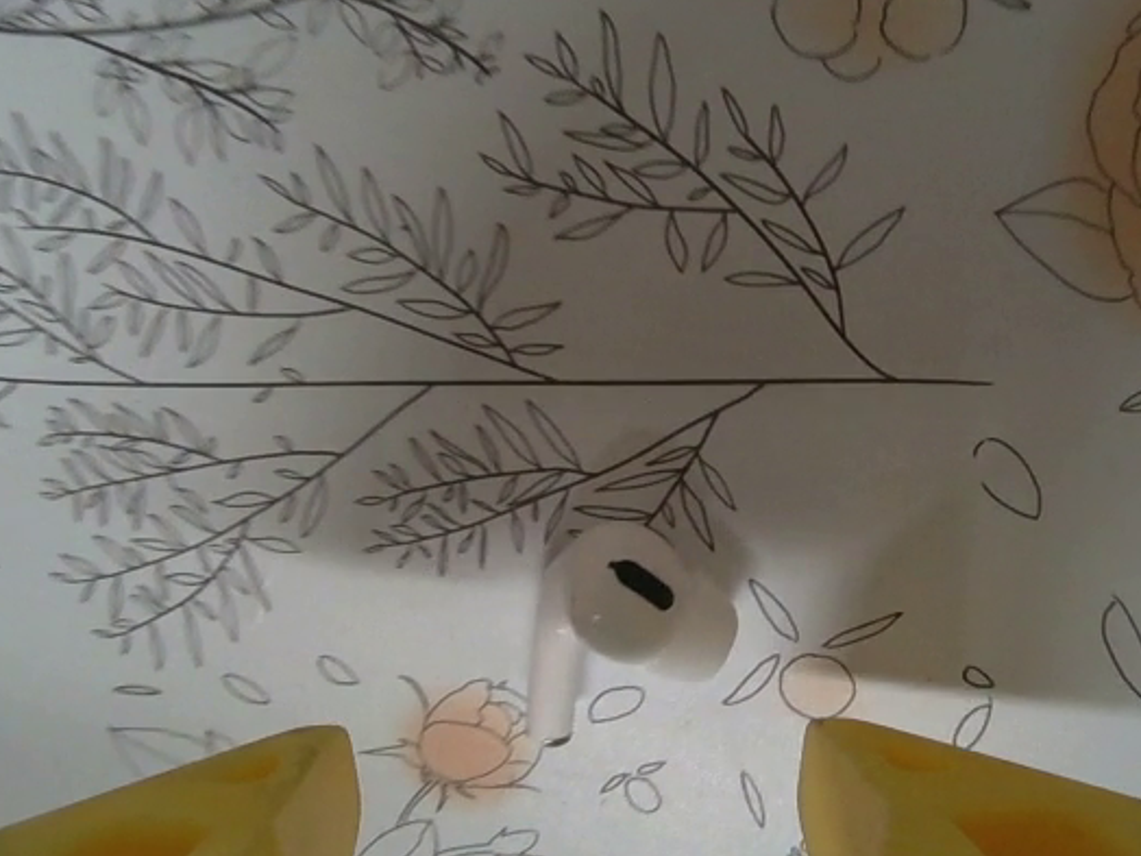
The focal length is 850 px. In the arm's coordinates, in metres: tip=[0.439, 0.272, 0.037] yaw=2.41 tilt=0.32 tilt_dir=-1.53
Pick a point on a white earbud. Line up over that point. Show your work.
White earbud: pixel (621, 600)
Spot straight below the gripper: (609, 680)
Offset right in the picture ~ 0.004 m
Offset up in the picture ~ 0.015 m
Picture right, in the arm's axes = (cos(yaw), sin(yaw)) = (cos(2.41), sin(2.41)) = (-0.744, 0.668)
Picture up, in the arm's axes = (-sin(yaw), cos(yaw)) = (-0.668, -0.744)
Move = offset right * picture right + offset up * picture up = 0.004 * (-0.744, 0.668) + 0.015 * (-0.668, -0.744) = (-0.013, -0.008) m
Goal = tip + move = (0.439, 0.272) + (-0.013, -0.008) = (0.426, 0.264) m
Distance to move = sqrt((-0.013)**2 + (-0.008)**2) = 0.015 m
Lined up before moving (within 0.02 m)? 0.015 < 0.02, so yes
